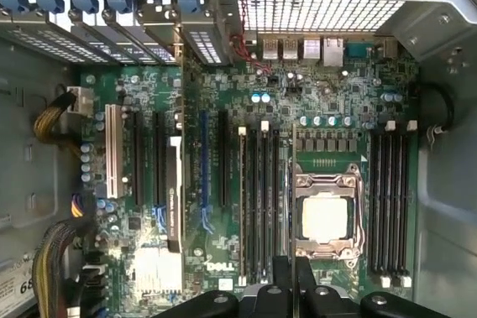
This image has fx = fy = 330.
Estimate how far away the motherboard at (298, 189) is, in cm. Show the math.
Actual size: about 30.6 cm
Endpoints: (96, 197), (416, 185)
Apparent size = sqrt((416 - 96)^2 + (197 - 185)^2) = 320 px
Distance = focal length * actual size / apparent size = 330 * 30.6 / 320 = 31.6 cm
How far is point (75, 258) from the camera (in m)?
0.303
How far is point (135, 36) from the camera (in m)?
0.229
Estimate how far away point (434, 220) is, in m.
0.294
